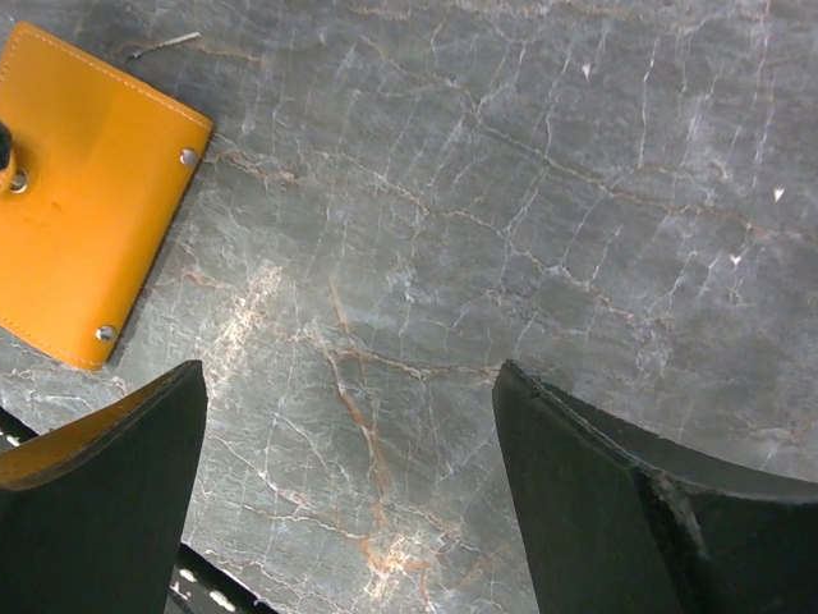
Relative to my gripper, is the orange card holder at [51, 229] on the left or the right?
Left

